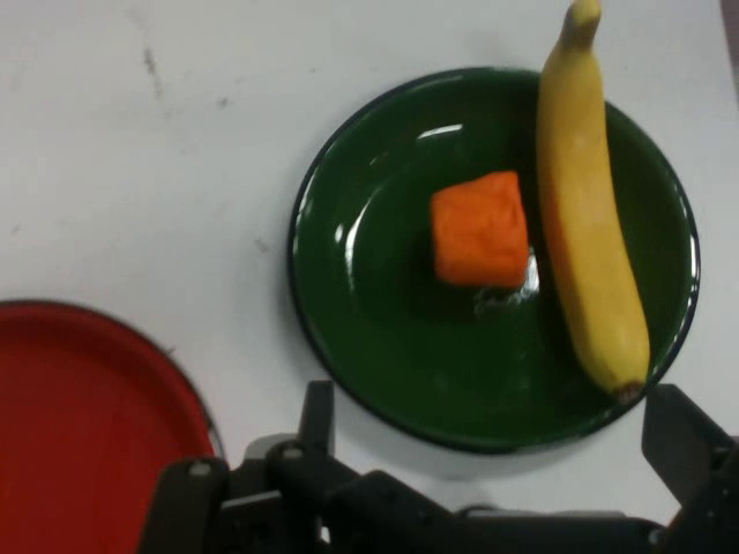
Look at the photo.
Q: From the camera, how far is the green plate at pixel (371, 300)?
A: Approximately 40.1 cm.
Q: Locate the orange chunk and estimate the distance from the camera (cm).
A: (480, 230), 35.6 cm
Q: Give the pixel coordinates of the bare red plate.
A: (80, 426)
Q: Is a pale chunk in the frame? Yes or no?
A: No.
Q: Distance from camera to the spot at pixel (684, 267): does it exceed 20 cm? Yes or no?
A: Yes.
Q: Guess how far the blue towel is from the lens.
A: I can't tell, because I don't see any blue towel.
